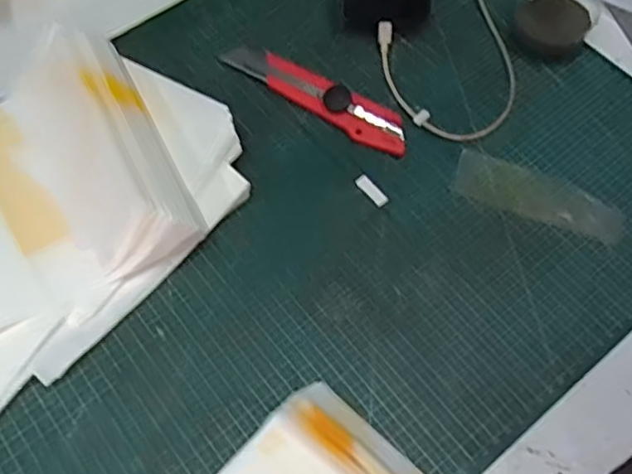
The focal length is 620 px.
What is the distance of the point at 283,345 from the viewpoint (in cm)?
41.7

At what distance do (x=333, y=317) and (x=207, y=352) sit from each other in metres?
0.09

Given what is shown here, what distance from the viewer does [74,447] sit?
1.277ft

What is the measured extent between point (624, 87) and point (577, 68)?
0.04 meters

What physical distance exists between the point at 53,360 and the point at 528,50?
0.44 metres

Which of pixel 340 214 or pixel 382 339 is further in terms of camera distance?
pixel 340 214

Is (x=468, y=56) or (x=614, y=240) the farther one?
(x=468, y=56)

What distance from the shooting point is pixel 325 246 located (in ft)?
1.48

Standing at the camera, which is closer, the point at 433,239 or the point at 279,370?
the point at 279,370

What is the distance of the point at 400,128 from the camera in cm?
48.8

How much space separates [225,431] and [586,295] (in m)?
0.26

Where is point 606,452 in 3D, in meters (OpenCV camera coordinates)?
(0.181, 0.135, 0.389)

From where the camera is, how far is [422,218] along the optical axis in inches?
18.10

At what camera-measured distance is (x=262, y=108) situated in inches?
19.86

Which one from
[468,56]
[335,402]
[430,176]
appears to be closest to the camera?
[335,402]

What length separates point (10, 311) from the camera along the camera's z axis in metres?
0.41

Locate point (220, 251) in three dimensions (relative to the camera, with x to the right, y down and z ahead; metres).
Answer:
(-0.069, 0.010, 0.449)

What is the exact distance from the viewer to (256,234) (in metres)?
0.46

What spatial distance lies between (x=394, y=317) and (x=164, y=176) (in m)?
0.18

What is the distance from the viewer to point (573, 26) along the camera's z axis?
1.720 ft

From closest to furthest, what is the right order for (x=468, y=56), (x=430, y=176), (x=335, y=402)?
(x=335, y=402)
(x=430, y=176)
(x=468, y=56)

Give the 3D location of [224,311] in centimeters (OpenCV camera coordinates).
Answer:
(-6.3, 5.2, 42.8)

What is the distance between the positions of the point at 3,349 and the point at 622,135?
1.567ft
